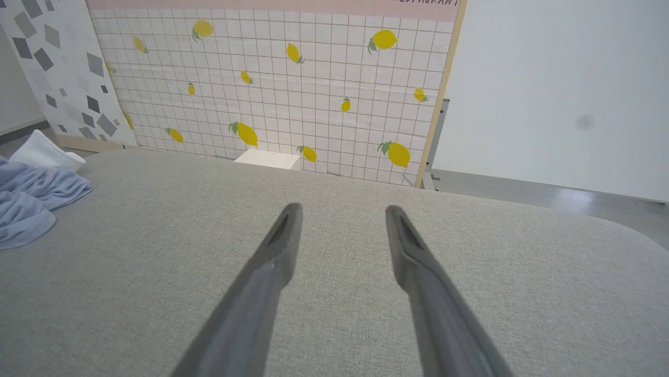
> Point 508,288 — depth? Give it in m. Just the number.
0.272
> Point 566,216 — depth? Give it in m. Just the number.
0.410
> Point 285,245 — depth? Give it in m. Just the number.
0.095
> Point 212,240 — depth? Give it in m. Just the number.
0.310
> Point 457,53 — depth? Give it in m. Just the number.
0.898
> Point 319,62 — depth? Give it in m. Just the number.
0.837
